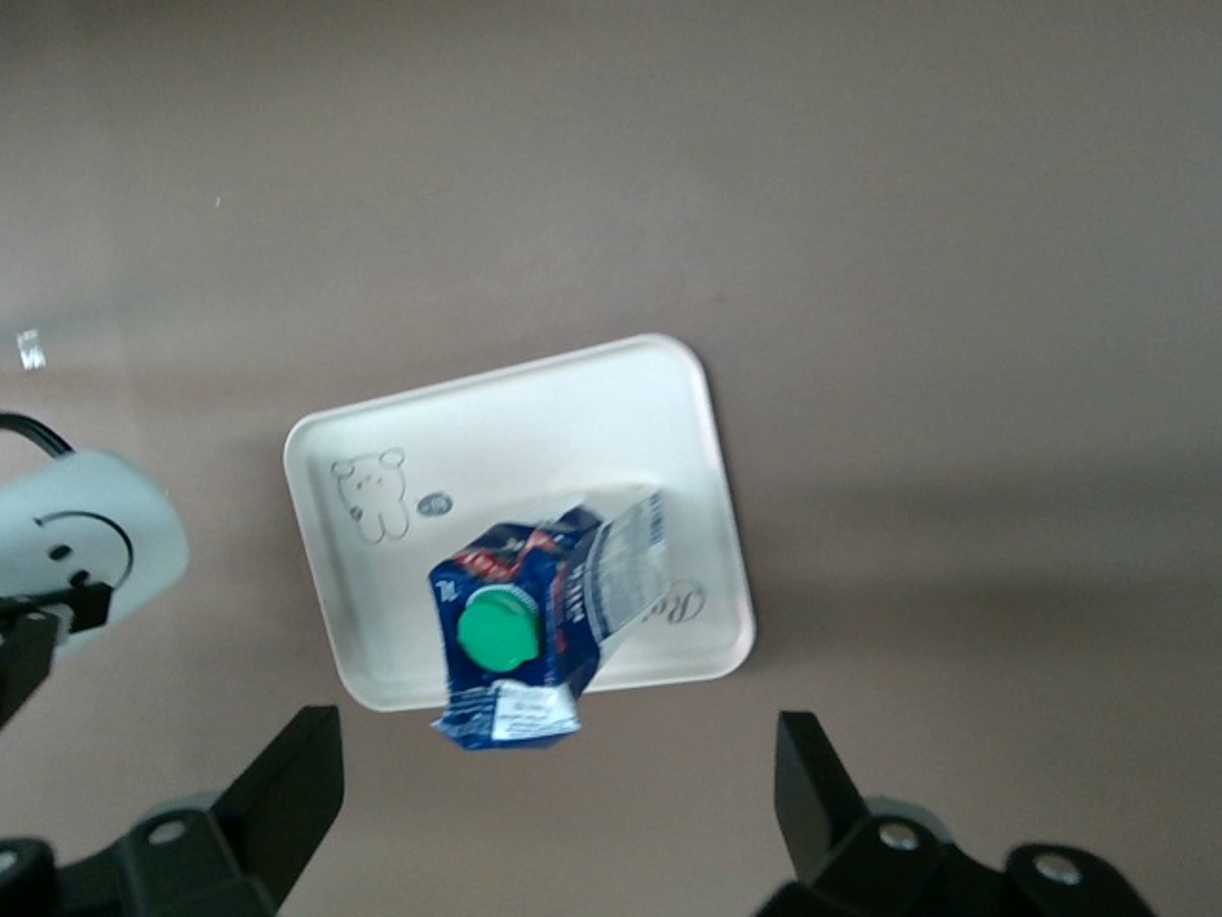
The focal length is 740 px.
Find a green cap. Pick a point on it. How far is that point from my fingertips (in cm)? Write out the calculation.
Where the fingertips would meet: at (567, 730), depth ≈ 16.4 cm
Green cap: at (499, 621), depth ≈ 31.6 cm
Ahead = object depth − fingertip depth = 31.6 − 16.4 = 15.2 cm
Right of the fingertips ≈ -3.9 cm
Down from the fingertips ≈ 0.9 cm
Total distance = √(ahead² + right² + down²) = √(15.2² + (-3.9)² + 0.9²) = 15.7 cm
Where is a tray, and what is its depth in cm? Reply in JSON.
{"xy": [401, 476], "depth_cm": 51.9}
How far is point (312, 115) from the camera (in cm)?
49.9
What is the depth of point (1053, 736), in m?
0.433
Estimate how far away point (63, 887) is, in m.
0.101
